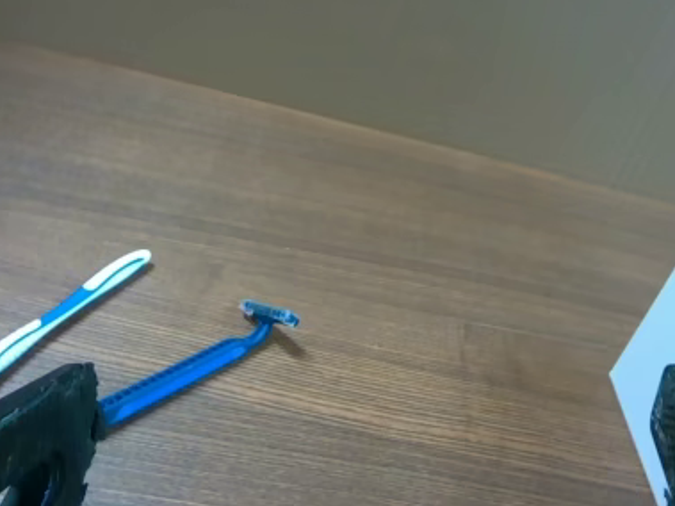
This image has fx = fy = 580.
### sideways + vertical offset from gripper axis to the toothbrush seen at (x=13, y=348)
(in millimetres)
Move the gripper 178 mm left and 119 mm down.

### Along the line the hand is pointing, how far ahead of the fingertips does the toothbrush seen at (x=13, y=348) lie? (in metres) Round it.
0.14 m more.

